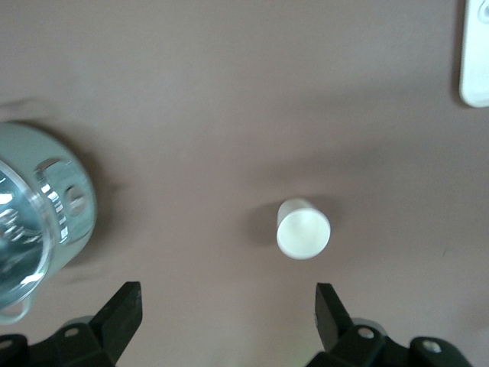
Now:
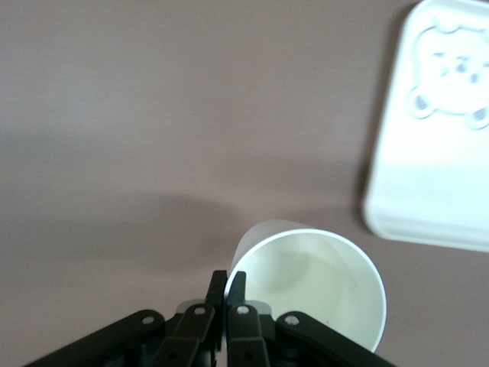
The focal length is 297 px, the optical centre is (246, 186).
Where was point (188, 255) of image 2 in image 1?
[356, 150]
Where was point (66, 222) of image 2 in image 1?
[286, 148]
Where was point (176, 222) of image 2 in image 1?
[346, 132]
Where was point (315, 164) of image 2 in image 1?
[423, 74]
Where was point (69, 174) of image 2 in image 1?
[284, 121]
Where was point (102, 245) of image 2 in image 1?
[308, 156]
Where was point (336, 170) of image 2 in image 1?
[437, 73]
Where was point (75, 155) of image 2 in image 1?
[285, 109]
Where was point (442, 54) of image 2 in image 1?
out of view
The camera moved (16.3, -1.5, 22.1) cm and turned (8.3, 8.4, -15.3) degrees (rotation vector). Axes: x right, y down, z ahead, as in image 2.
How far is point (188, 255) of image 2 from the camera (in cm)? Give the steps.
In image 1: (356, 150)
Lens distortion: small
Corrected for the turn = (356, 150) rotated by (-8.3, -8.4, 15.3) degrees = (309, 217)
Parallax in x = 309 - 188 = 121 px
Pixels from centre = 309 - 246 = 63 px
Depth = (focal length * move right - pixels from centre * move ahead) / parallax = (297 * 16.3 - 63 * 22.1) / 121 = (4841.1 - 1392.3) / 121 = 3448.8 / 121 = 28.5 cm
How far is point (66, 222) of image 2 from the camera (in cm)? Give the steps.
In image 1: (286, 148)
Lens distortion: small
Corrected for the turn = (286, 148) rotated by (-8.3, -8.4, 15.3) degrees = (245, 197)
Parallax in x = 245 - 66 = 179 px
Pixels from centre = 245 - 246 = -1 px
Depth = (focal length * move right - pixels from centre * move ahead) / parallax = (297 * 16.3 - (-1) * 22.1) / 179 = (4841.1 - (-22.1)) / 179 = 4863.2 / 179 = 27.2 cm
